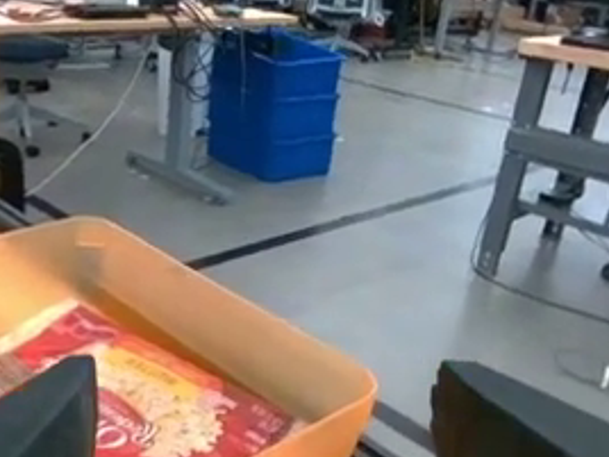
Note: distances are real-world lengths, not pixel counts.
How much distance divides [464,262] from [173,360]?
8.251 ft

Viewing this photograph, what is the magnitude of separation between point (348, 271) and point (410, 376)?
631 millimetres

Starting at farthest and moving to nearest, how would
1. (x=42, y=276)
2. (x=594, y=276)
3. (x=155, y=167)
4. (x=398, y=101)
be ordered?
1. (x=398, y=101)
2. (x=155, y=167)
3. (x=594, y=276)
4. (x=42, y=276)

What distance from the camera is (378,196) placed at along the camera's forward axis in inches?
132.55

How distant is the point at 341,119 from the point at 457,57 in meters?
1.89

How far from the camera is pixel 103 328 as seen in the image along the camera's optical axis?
427 mm

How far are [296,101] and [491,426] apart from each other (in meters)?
3.22

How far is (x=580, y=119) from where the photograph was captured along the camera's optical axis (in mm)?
2818

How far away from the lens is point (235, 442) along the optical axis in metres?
0.35

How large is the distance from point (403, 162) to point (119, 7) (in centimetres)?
178.5

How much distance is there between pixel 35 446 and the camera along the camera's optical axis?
7.2cm

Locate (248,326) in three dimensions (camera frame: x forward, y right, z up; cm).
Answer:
(40.6, -3.2, -5.4)

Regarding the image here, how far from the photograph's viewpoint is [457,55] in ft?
19.83

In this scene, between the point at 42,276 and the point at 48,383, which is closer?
the point at 48,383

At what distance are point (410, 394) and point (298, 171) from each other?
1.65m

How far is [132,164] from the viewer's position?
10.905 feet

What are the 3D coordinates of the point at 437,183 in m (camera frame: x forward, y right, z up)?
(3.671, 0.617, 0.214)

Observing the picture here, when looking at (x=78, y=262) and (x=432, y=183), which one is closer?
(x=78, y=262)

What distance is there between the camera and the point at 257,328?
1.319ft

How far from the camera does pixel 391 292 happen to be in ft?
8.29

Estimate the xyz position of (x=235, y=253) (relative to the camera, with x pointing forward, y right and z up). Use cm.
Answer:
(263.1, -25.5, -9.0)

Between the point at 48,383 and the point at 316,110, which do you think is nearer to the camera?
the point at 48,383

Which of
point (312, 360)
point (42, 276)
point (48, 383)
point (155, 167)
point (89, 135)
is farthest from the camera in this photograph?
point (89, 135)
